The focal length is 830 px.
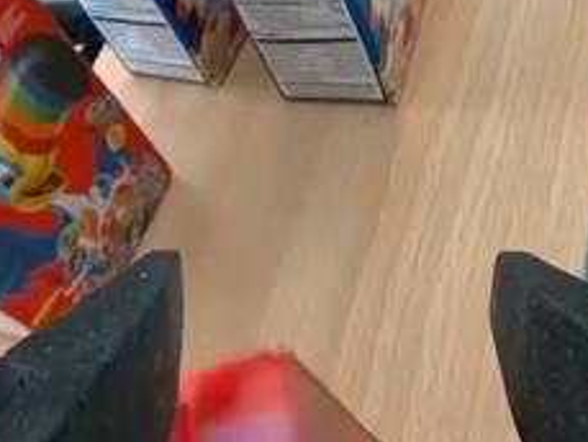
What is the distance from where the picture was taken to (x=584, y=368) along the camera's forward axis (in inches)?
3.29

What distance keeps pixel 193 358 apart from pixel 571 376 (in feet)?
0.580

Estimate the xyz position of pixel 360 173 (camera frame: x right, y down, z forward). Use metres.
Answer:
(0.021, -0.015, 0.264)

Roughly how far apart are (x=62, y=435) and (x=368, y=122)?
219 millimetres

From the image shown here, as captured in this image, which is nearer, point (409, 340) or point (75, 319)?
point (75, 319)

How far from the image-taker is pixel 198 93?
30.3 centimetres

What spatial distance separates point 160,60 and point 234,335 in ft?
0.349

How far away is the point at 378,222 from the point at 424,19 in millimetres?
80

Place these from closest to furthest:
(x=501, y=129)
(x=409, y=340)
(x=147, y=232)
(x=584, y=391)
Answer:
(x=584, y=391), (x=409, y=340), (x=501, y=129), (x=147, y=232)

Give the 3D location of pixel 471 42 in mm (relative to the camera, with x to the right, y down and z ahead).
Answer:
(59, -60, 276)

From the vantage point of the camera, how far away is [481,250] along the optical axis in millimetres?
240

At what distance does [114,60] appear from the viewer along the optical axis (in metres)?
0.325

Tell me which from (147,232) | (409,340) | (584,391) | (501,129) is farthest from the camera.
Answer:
(147,232)

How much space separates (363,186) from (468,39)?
6.4 centimetres

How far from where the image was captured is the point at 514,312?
10.0 centimetres

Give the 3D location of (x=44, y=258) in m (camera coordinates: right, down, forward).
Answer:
(-0.071, 0.010, 0.238)

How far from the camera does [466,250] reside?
0.241 m

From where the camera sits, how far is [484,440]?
21.5cm

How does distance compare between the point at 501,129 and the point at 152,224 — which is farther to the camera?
the point at 152,224

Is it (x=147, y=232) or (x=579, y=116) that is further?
(x=147, y=232)

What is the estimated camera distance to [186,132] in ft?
0.973

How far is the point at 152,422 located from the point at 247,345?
15.8 cm

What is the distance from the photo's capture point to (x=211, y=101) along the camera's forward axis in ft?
0.983
